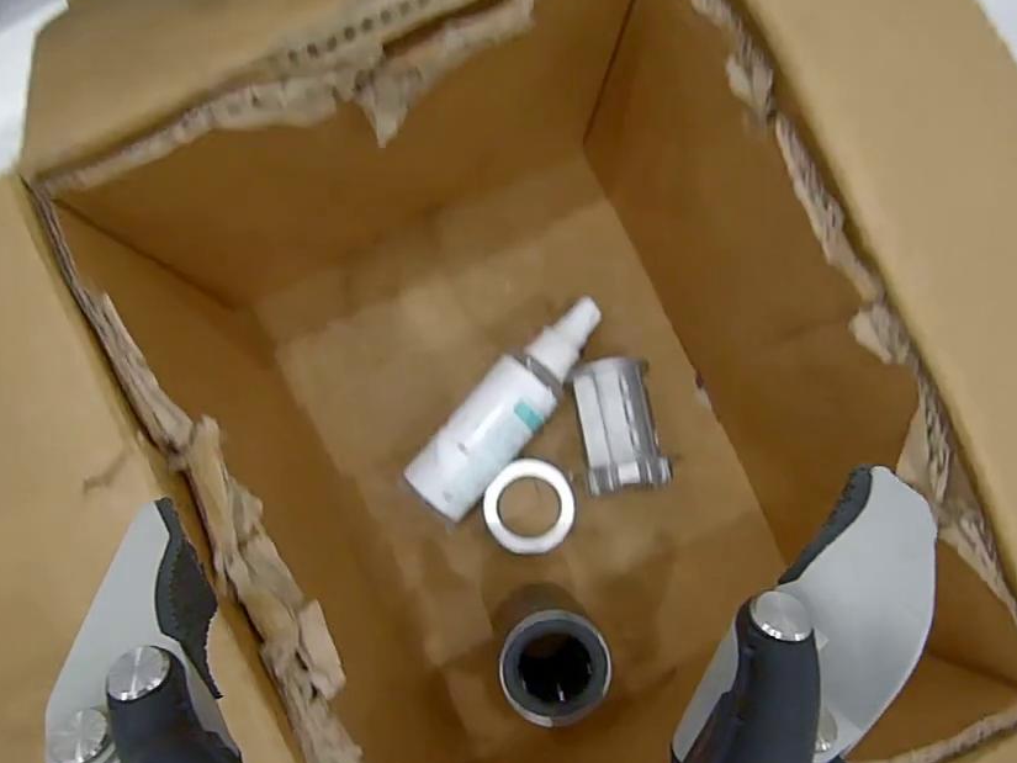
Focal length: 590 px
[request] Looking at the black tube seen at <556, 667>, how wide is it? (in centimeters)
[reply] About 5.1 cm.
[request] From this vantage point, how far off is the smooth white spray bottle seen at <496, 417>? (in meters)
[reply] About 0.303 m.
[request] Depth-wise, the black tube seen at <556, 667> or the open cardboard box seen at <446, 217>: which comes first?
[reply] The black tube.
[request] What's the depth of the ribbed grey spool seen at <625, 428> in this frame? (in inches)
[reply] About 11.7 in.
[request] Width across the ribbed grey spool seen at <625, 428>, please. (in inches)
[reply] About 1.5 in.
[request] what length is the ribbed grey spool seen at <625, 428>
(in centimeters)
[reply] About 6.7 cm.
